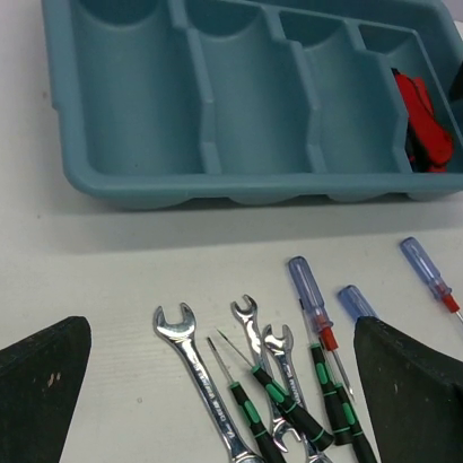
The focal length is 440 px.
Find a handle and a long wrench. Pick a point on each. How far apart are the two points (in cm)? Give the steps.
Handle: at (296, 415), depth ≈ 39.7 cm
Long wrench: at (178, 335), depth ≈ 39.9 cm
Gap in the image plane ≈ 12.8 cm
Depth gap = 39.9 - 39.7 = 0.2 cm
Straight-line distance = √(gap in the image plane² + depth gap²) = √(12.8² + 0.2²) = 12.8 cm
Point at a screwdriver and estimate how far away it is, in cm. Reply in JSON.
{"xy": [273, 457], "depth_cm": 38.1}
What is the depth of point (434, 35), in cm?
59.4
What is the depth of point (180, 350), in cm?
39.6
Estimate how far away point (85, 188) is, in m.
0.330
